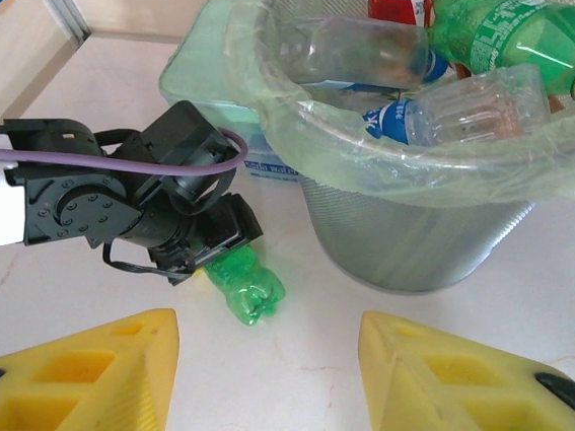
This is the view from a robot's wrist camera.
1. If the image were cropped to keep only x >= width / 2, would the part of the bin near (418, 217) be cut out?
No
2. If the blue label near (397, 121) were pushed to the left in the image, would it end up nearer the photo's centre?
Yes
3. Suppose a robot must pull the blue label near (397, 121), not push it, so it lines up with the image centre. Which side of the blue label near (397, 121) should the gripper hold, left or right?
Left
